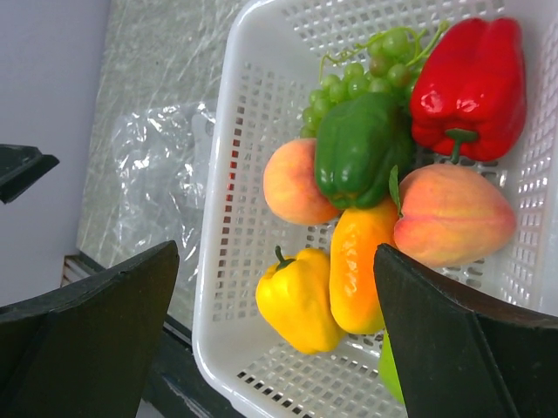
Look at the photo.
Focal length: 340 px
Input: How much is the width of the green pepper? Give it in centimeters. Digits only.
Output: 7.7
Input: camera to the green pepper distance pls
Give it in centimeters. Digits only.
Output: 24.3
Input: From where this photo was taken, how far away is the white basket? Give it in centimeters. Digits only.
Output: 31.7
